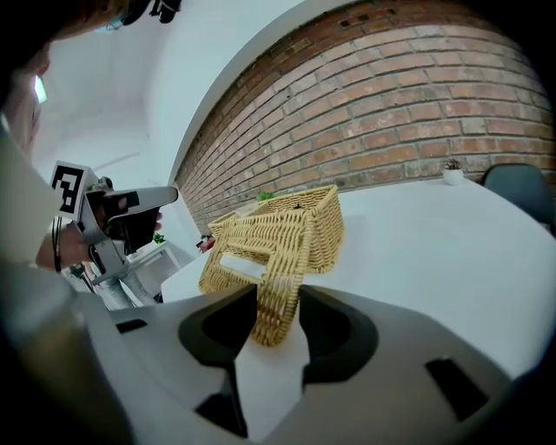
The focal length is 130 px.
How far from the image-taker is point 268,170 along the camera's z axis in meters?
0.626

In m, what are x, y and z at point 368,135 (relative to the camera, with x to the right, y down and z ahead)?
(0.294, -0.276, 0.330)

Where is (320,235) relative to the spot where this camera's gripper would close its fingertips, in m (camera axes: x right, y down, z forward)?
(0.061, -0.033, 0.056)

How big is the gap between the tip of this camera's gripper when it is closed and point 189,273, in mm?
322

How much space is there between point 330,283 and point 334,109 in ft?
1.694

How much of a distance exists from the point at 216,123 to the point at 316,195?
0.830 m

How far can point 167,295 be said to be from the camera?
24.0cm

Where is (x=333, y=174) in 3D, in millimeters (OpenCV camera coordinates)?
(209, -175, 461)

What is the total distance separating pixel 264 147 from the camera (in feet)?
1.883

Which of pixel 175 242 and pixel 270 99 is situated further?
pixel 175 242

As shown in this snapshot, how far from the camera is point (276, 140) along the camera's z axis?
0.524 m

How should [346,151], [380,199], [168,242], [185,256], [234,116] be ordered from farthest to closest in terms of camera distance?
1. [185,256]
2. [168,242]
3. [234,116]
4. [346,151]
5. [380,199]

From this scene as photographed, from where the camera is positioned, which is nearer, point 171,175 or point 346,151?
point 346,151

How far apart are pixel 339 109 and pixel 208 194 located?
1.146 m

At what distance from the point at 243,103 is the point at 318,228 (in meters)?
0.721

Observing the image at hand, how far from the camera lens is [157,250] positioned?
3.760ft

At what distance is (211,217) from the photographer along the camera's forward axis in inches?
50.44

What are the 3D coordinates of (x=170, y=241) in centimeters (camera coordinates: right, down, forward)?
(-154.9, 30.3, 157.7)

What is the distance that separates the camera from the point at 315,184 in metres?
0.521

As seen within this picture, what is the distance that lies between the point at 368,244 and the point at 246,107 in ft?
2.443

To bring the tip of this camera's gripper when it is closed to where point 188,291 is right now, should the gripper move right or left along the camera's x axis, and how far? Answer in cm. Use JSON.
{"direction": "left", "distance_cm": 18.4}

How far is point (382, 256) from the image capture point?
6.04 inches

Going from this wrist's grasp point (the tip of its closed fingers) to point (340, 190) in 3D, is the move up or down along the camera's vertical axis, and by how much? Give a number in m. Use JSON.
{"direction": "up", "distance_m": 0.167}

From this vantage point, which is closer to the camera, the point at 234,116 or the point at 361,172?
the point at 361,172

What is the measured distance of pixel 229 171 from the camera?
0.794 m

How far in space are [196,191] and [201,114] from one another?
0.842 metres

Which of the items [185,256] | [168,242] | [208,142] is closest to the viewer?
[208,142]
